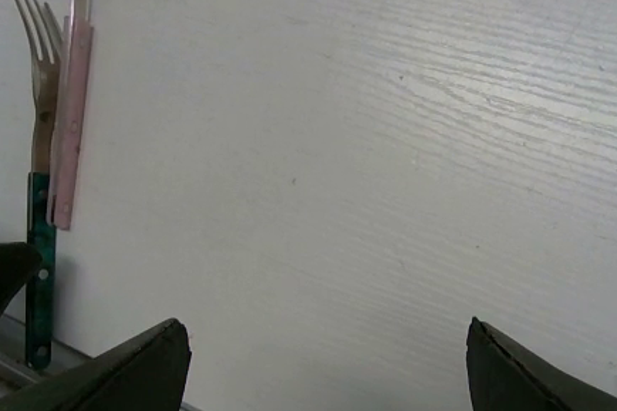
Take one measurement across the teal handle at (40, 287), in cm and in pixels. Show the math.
Physical size ≈ 11.6 cm
Opposite edges: (39, 370), (42, 172)
Size in pixels = √((42 − 39)² + (370 − 172)²) = 198 px
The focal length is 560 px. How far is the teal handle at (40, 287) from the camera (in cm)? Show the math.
Distance = focal length × physical size / size in pixels = 560 × 11.6 / 198 = 32.8 cm
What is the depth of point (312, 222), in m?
0.28
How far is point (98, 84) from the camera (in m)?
0.31
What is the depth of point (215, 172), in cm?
29.1
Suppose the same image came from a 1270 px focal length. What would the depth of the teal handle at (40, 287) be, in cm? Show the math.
Distance = focal length × physical size / size in pixels = 1270 × 11.6 / 198 = 74.4 cm
